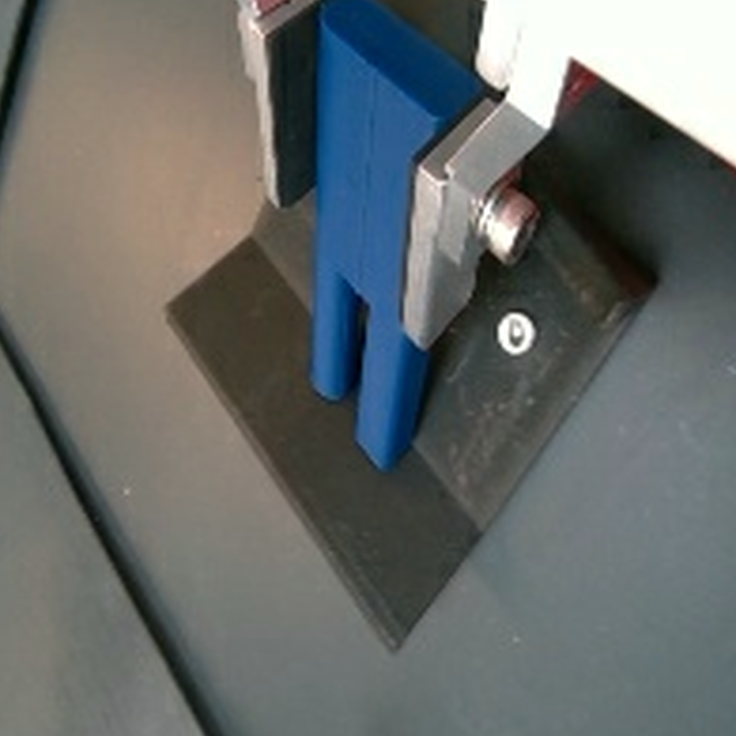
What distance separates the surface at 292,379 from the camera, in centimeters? Approx. 20.5 cm
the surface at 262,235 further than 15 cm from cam Yes
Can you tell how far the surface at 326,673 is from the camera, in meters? Approx. 0.236 m
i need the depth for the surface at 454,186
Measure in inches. Approx. 4.0 in
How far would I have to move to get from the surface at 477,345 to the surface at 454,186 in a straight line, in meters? Approx. 0.089 m
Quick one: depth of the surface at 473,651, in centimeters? Approx. 20.4 cm
